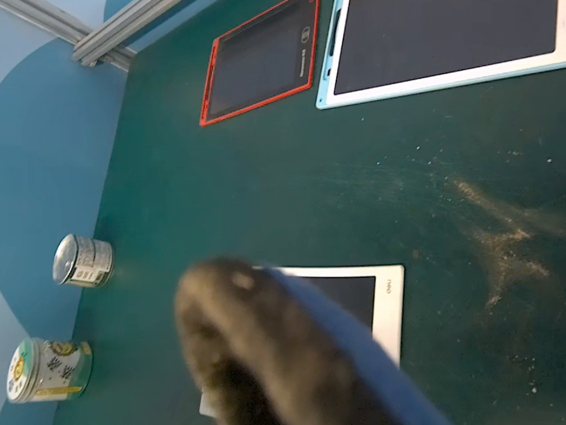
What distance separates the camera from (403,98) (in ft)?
1.374

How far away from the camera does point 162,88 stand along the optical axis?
0.805 m

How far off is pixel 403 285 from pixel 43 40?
805 millimetres

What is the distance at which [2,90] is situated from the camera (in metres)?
0.796

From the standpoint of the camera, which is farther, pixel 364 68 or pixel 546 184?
pixel 364 68

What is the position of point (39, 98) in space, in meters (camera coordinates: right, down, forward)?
(-0.436, -0.195, 0.832)

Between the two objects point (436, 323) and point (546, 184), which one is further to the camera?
point (436, 323)

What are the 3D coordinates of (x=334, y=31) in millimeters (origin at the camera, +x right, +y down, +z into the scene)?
(66, -205, 513)

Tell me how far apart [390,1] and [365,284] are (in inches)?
11.38

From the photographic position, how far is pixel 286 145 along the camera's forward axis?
0.526 m

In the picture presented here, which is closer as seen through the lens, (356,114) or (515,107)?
(515,107)

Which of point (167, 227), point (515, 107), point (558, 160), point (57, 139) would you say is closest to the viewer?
point (558, 160)

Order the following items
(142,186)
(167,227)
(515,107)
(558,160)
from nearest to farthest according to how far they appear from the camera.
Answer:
(558,160), (515,107), (167,227), (142,186)

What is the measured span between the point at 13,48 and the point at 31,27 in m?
0.055

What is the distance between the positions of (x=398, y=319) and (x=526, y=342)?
103 millimetres

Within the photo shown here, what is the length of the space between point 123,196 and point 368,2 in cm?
53.4

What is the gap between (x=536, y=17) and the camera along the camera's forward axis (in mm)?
339

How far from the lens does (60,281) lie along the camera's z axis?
29.43 inches

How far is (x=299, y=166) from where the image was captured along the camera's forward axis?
0.502 metres

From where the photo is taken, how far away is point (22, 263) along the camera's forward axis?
0.794 metres

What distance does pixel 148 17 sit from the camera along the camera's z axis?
2.442 feet

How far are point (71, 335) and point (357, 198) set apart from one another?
25.22 inches

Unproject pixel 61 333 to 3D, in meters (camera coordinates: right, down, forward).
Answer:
(-0.387, 0.198, 0.822)
